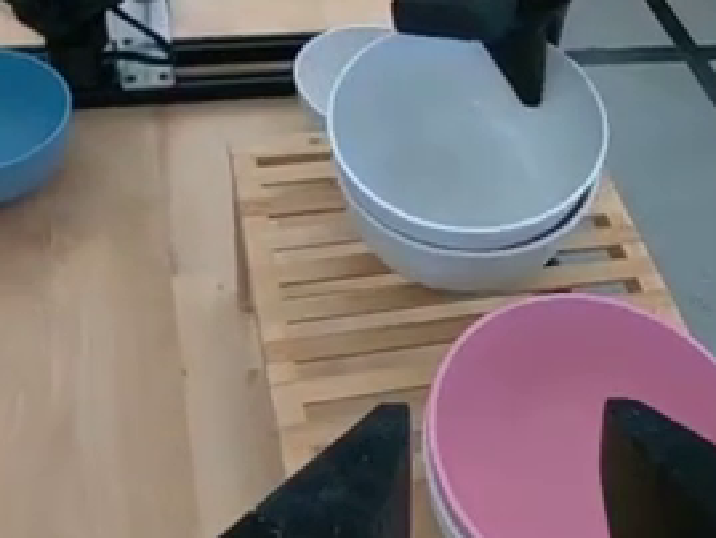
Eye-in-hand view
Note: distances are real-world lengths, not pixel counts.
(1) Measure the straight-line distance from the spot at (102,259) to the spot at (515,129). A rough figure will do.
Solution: 374 millimetres
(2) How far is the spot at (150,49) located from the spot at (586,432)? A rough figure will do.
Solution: 613 millimetres
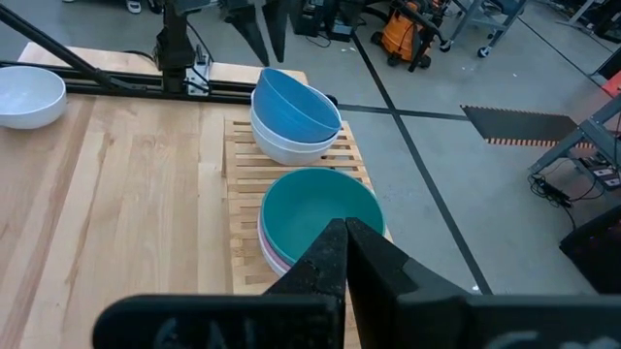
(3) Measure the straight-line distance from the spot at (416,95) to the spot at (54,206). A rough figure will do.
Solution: 2749 millimetres
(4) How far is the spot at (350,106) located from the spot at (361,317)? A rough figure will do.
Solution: 2473 millimetres
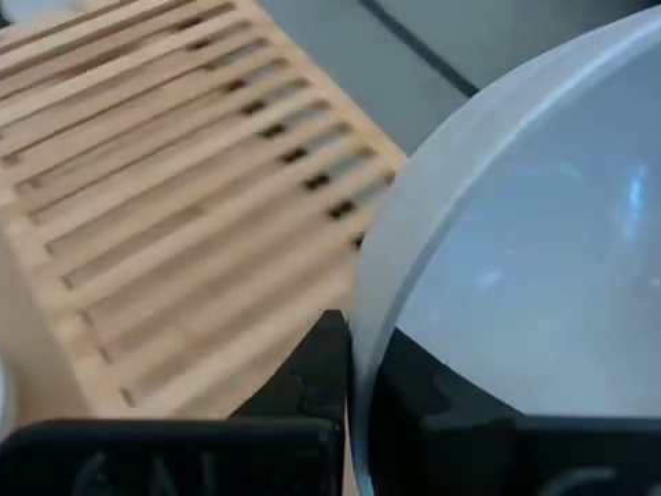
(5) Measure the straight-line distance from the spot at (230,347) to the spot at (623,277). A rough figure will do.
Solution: 185 millimetres
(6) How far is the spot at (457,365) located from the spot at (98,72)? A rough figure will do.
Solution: 332 millimetres
